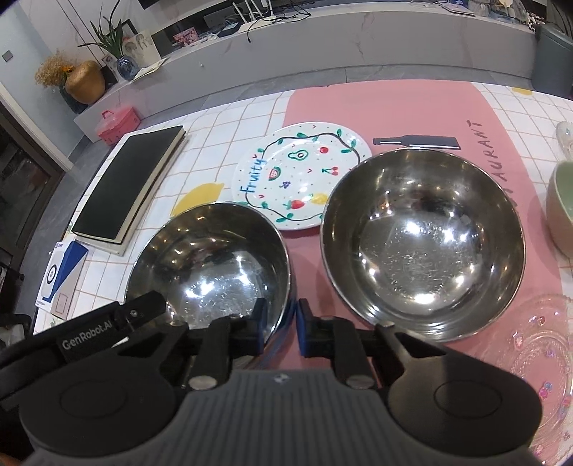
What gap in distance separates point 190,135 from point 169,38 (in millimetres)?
1505

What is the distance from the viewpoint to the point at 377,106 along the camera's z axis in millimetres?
294

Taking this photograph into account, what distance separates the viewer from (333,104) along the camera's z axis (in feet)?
1.047

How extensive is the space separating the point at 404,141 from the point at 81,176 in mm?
2043

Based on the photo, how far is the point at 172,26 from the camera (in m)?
1.151

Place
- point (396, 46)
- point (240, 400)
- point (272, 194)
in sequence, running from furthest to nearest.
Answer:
point (396, 46) → point (272, 194) → point (240, 400)

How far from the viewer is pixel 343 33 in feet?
3.092

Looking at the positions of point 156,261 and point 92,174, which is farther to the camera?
point 92,174

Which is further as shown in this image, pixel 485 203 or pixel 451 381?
pixel 485 203

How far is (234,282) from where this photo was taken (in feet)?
0.596

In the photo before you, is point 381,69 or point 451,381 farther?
point 381,69

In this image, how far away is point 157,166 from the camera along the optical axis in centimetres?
33.1

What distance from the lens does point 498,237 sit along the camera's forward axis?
0.125 metres

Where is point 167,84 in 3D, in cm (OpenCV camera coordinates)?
(-67.3, -91.8, 127.8)

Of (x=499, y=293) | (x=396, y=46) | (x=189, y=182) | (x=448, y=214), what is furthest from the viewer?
(x=396, y=46)

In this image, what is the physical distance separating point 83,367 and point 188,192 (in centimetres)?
28.3

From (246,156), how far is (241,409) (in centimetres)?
28.0

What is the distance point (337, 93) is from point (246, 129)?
0.139 m

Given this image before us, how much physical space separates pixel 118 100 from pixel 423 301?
1.962 metres

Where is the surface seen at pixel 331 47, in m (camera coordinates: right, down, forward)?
(0.233, -0.920, 1.018)

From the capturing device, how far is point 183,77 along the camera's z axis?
123.5 cm

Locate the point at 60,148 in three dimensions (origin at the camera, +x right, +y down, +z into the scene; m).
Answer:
(-1.876, -0.780, 1.582)

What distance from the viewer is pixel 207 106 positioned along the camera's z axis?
1274 mm
